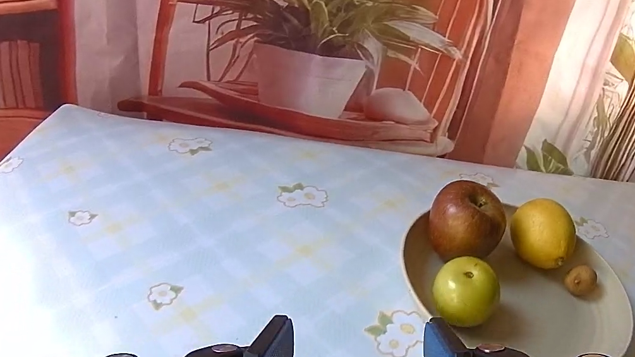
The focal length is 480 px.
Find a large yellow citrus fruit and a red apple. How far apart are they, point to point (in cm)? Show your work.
Large yellow citrus fruit: pixel (542, 230), depth ≈ 36.1 cm
Red apple: pixel (465, 217), depth ≈ 34.0 cm
Gap across the image ≈ 7.1 cm
Depth gap = 36.1 − 34.0 = 2.1 cm
Total distance = √(gap across the image² + depth gap²) = √(7.1² + 2.1²) = 7.4 cm
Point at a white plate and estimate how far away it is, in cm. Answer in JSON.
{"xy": [553, 325], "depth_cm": 33.4}
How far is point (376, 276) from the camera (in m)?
0.352
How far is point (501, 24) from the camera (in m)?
0.549
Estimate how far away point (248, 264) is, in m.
0.336
